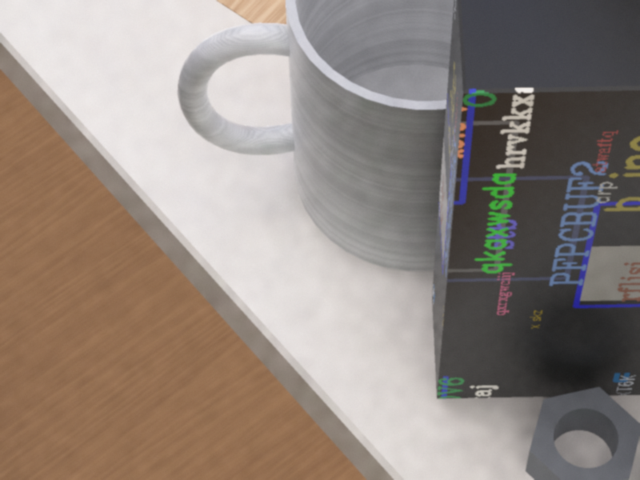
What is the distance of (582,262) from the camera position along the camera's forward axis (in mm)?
554

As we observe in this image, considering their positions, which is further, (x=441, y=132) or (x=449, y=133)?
(x=441, y=132)

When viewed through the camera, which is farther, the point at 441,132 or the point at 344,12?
the point at 344,12

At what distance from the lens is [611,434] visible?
618mm

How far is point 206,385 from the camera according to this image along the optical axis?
151.6cm

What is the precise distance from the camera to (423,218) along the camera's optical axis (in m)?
0.627

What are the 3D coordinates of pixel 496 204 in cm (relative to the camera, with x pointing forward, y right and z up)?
(52.5, 4.8, 1.0)

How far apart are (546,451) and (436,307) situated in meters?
0.058

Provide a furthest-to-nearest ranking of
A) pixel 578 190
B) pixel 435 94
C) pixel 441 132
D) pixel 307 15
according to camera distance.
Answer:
1. pixel 435 94
2. pixel 307 15
3. pixel 441 132
4. pixel 578 190

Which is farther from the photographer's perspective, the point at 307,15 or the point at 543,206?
the point at 307,15

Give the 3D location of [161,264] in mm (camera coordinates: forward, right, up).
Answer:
(1570, -129, -20)

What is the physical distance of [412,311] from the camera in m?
0.651

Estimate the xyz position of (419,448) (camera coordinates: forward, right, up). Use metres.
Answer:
(0.627, 0.032, -0.067)

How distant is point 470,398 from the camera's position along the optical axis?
25.00 inches

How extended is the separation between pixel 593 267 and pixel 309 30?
0.453 ft

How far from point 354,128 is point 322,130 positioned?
0.062 feet

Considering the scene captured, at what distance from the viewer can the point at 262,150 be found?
65.4cm

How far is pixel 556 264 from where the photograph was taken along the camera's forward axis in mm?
555

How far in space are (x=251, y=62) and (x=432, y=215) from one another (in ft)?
0.373

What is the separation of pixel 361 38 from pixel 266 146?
54 mm

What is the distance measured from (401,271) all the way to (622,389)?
0.085 meters

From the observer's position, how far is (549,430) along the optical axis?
61.1cm

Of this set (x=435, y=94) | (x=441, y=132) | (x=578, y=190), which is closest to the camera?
(x=578, y=190)
